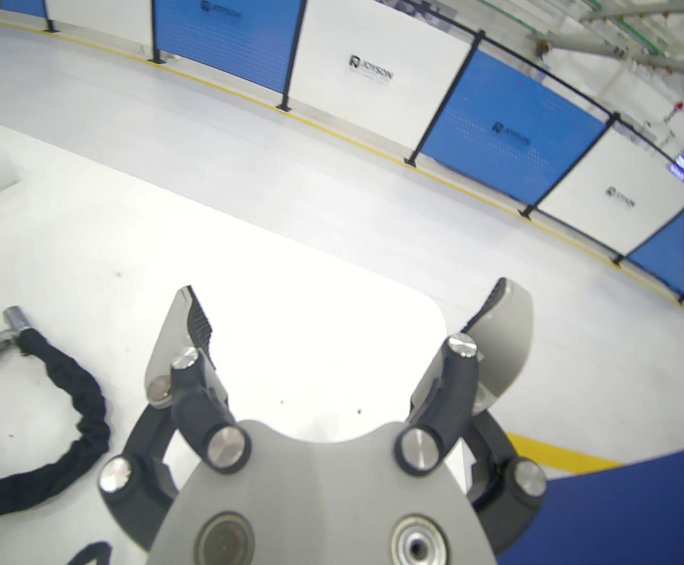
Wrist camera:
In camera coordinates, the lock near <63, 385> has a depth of 0.22 m.
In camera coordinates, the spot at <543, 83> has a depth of 2.11 m.
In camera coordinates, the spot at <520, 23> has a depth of 2.25 m.
